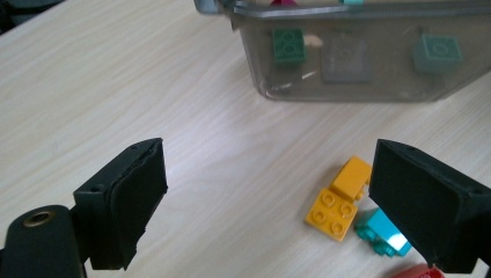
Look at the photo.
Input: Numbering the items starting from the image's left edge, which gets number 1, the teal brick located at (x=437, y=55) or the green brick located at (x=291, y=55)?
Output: the green brick
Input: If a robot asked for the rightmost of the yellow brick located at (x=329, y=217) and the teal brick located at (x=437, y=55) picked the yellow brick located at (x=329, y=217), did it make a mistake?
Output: yes
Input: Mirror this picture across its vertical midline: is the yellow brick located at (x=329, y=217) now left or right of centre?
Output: left
